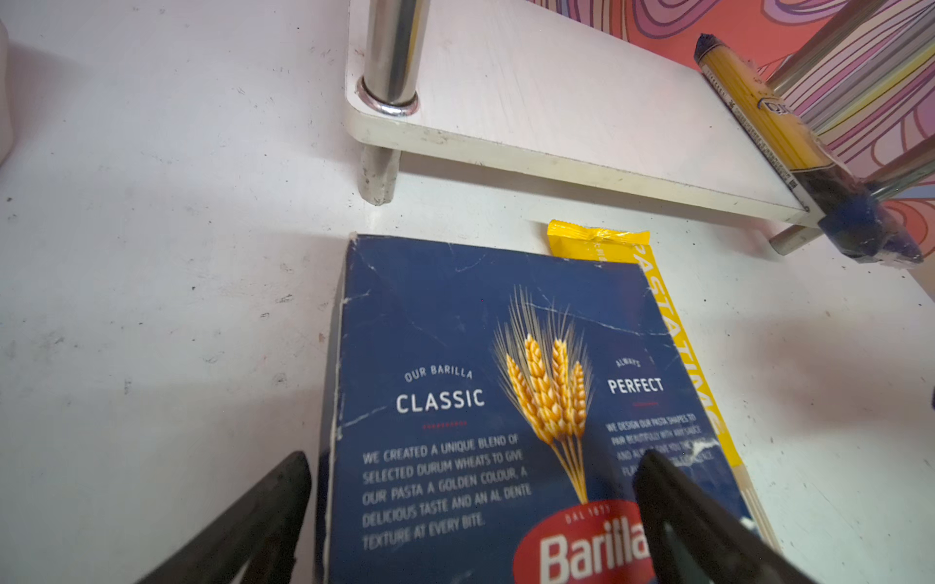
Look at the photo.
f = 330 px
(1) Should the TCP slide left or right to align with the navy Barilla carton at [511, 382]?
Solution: right
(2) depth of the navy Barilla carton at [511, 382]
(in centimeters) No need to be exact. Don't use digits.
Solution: eleven centimetres
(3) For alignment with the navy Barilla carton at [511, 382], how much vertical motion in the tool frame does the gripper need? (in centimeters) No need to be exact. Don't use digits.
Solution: up: one centimetre
